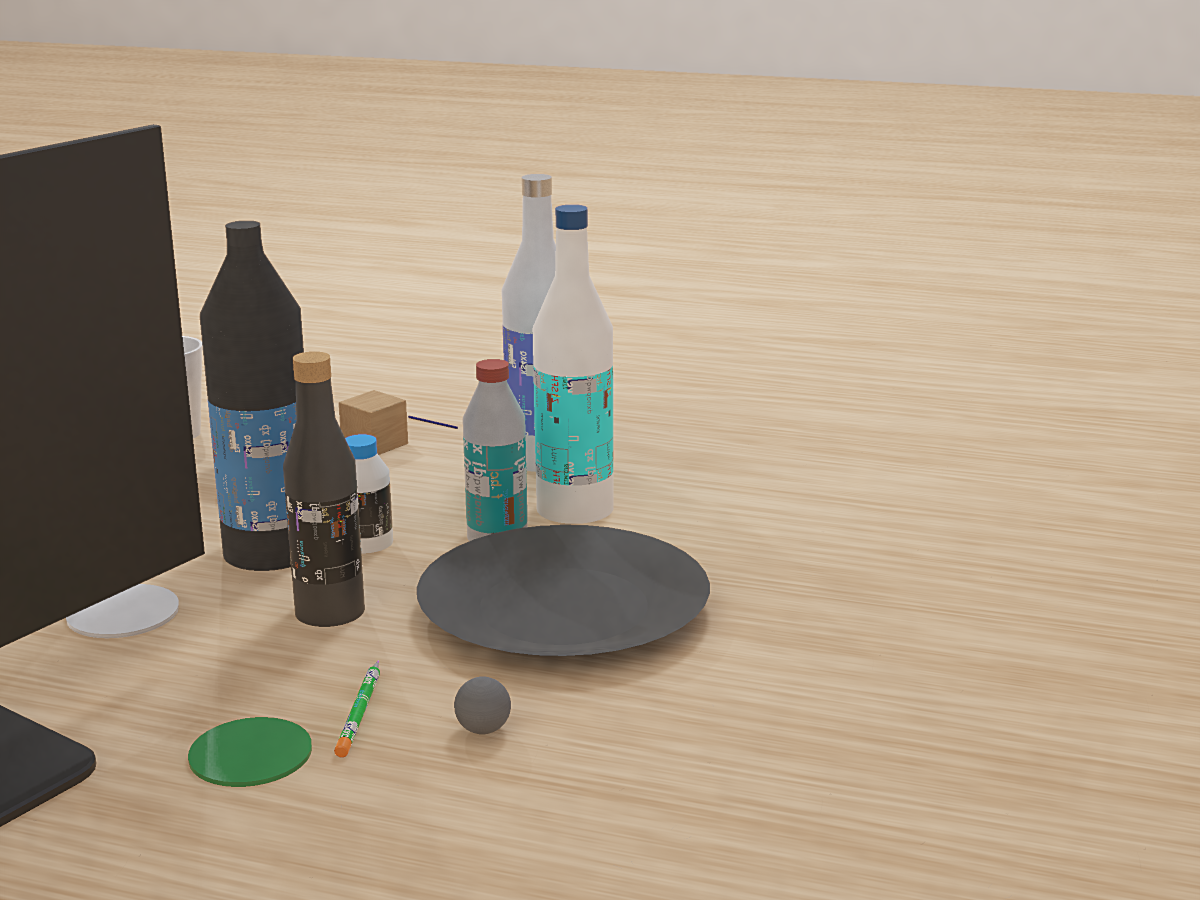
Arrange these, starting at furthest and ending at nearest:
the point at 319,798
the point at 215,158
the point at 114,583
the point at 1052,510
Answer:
the point at 215,158
the point at 1052,510
the point at 114,583
the point at 319,798

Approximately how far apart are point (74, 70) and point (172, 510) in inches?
126.74

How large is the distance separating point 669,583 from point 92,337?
0.535 m

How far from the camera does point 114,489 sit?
4.159ft

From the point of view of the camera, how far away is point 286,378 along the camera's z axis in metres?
1.467

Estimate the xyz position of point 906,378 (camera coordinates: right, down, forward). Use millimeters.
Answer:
(367, -86, 2001)

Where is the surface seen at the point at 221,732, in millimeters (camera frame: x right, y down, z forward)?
(-284, 212, 1253)

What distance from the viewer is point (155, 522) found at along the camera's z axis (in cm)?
130.8

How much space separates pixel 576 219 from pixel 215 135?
82.16 inches

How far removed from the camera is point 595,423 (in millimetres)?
1581

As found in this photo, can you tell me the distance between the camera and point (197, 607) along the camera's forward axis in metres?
1.453

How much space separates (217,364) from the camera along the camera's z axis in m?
1.454

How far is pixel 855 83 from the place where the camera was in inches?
156.17

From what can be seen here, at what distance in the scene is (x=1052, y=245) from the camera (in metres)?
2.571

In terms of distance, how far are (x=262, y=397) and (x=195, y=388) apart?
1.240 ft

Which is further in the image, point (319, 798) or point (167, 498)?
point (167, 498)
